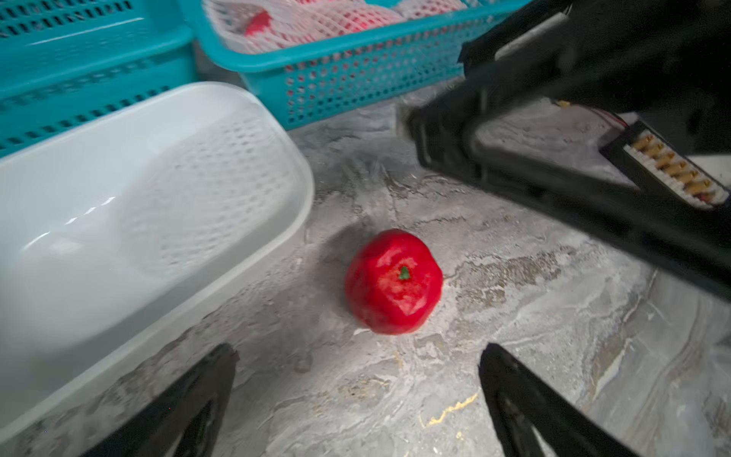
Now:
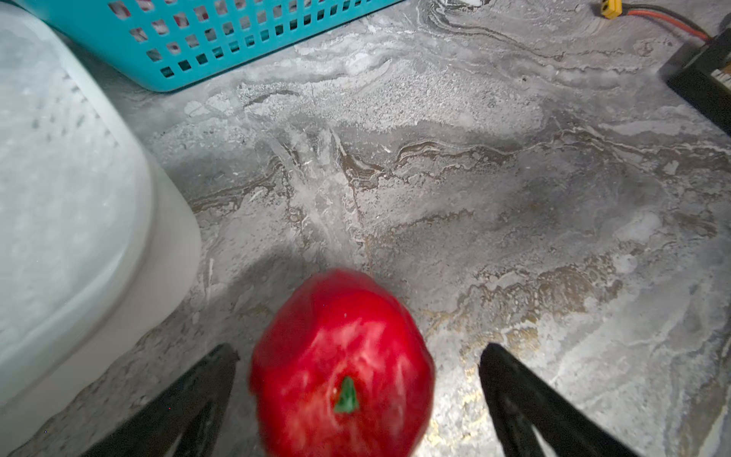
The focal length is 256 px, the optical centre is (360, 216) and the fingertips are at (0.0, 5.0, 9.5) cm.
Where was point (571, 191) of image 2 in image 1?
[530, 212]
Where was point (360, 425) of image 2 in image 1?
[410, 285]
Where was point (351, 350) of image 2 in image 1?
[406, 256]
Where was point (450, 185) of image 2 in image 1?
[453, 201]
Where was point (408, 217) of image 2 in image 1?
[426, 217]
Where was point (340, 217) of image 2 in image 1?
[384, 213]
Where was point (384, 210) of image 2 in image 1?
[411, 211]
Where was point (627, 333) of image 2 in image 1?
[562, 300]
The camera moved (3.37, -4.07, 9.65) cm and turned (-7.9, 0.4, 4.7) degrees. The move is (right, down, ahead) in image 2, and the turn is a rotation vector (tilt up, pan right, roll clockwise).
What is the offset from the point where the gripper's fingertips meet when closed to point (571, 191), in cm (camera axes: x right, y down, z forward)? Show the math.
Match in image 1: (530, 212)
Lens distortion: small
Without the rotation = (530, 212) rotated by (7.9, -0.4, -4.7) degrees = (528, 162)
Shift in x = 528 - 571 = -43 px
Pixels from centre = 528 - 360 = 168 px
Depth = (focal length * move right - pixels from centre * move ahead) / shift = (256 * 3.37 - 168 * 9.65) / (-43) = (862.72 - 1621.2) / (-43) = -758.48 / (-43) = 17.6 cm
Right of the camera ~ 14.6 cm
Down from the camera ~ -1.6 cm
Offset = (right, down, depth) - fingertips = (14.6, -1.6, 17.6) - (0.0, 5.0, 9.5) = (14.6, -6.6, 8.1) cm
Between the fingers? no
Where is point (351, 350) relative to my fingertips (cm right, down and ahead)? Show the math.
Match in image 1: (406, 256)
Lens distortion: small
Without the rotation = (406, 256) rotated by (7.9, -0.4, -4.7) degrees = (405, 217)
Shift in y = 217 - 350 = -133 px
Pixels from centre = 217 - 216 = 1 px
Depth = (focal length * move down - pixels from centre * move ahead) / shift = (256 * (-4.07) - 1 * 9.65) / (-133) = (-1041.92 - 9.65) / (-133) = -1051.57 / (-133) = 7.9 cm
Right of the camera ~ -0.3 cm
Down from the camera ~ 3.9 cm
Offset = (right, down, depth) - fingertips = (-0.3, 3.9, 7.9) - (0.0, 5.0, 9.5) = (-0.3, -1.1, -1.6) cm
Between the fingers? maybe
